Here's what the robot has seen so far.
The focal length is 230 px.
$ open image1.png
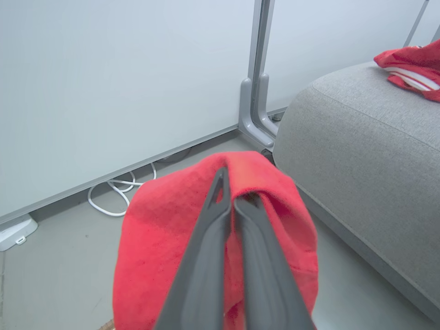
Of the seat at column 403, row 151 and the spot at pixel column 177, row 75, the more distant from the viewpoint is the spot at pixel column 177, row 75.
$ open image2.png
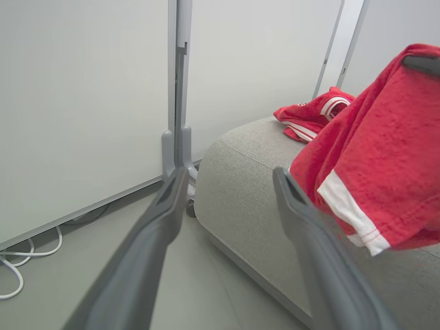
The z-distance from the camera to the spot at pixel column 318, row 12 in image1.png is seven hundred millimetres.
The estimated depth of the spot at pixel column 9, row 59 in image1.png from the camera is three hundred eighty-one millimetres.
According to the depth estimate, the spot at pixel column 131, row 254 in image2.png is sixty-eight millimetres from the camera.
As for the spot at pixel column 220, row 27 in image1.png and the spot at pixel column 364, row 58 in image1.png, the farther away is the spot at pixel column 364, row 58 in image1.png.
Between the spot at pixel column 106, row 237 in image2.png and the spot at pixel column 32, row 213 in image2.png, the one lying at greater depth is the spot at pixel column 106, row 237 in image2.png.
